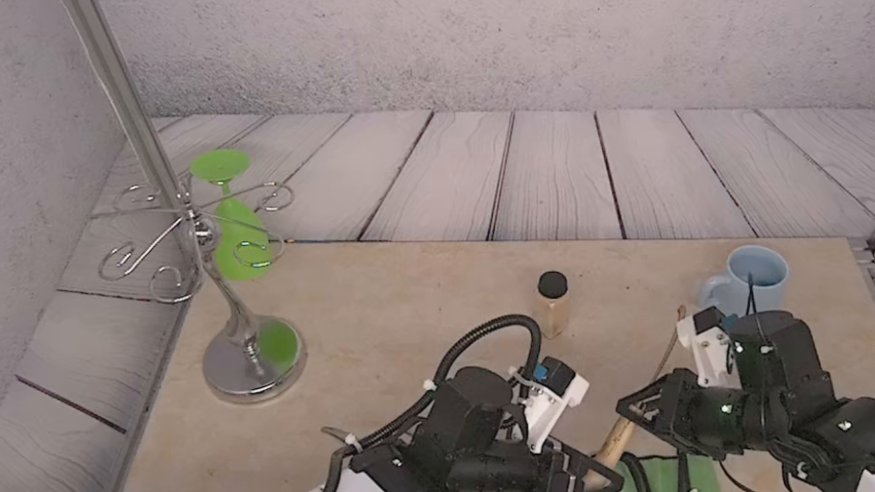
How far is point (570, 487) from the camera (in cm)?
68.8
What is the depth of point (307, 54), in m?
1.012
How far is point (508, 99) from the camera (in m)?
1.070
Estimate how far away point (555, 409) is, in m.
0.719
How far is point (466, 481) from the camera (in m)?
0.670
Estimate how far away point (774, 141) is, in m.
1.127
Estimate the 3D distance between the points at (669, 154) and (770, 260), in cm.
22.6
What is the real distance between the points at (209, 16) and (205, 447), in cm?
58.2
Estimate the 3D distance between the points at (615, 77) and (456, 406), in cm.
62.2
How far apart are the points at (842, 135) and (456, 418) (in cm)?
83.0
